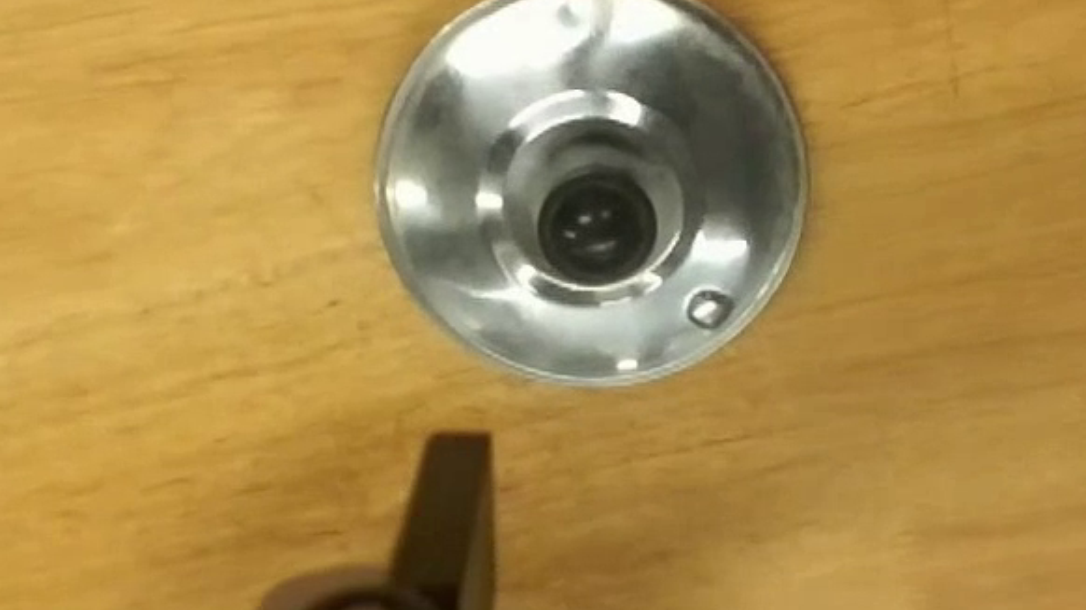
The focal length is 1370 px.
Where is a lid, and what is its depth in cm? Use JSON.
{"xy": [590, 142], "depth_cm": 29.1}
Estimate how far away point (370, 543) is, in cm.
35.1
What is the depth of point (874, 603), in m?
0.361
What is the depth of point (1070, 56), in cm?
30.1
